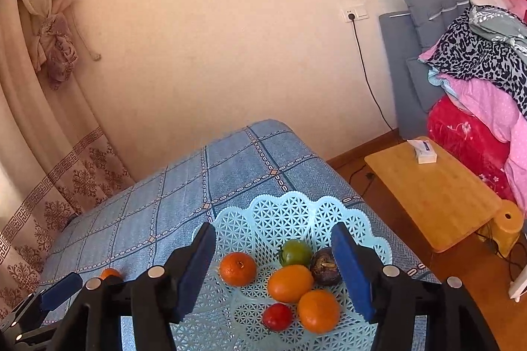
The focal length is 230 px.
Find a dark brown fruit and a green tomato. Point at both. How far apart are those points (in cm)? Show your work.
Dark brown fruit: at (325, 271), depth ≈ 18.9 cm
Green tomato: at (295, 252), depth ≈ 21.5 cm
Difference in the image plane ≈ 2.8 cm
Depth difference = 21.5 − 18.9 = 2.6 cm
Distance = √(difference in the image plane² + depth difference²) = √(2.8² + 2.6²) = 3.8 cm
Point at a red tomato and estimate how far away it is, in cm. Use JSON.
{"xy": [277, 315], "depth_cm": 17.0}
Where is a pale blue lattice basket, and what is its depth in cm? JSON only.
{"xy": [293, 211], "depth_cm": 25.6}
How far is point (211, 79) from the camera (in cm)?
106.3
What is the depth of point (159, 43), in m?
0.91
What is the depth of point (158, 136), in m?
1.13
